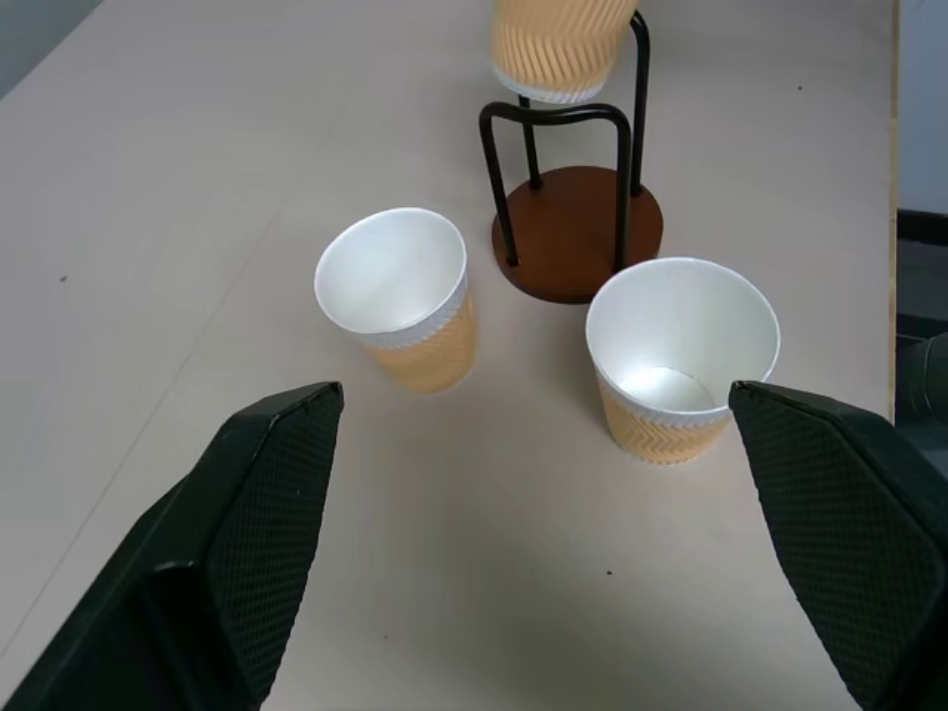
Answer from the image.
Any idea how wide the cup at <390, 282> is? Report lengths in mm. Reply in plain English.
Answer:
That'd be about 90 mm.
Please report the distance between the lens and the cup at <390, 282>. Report lengths in mm. Reply in plain English.
Answer:
Around 303 mm.
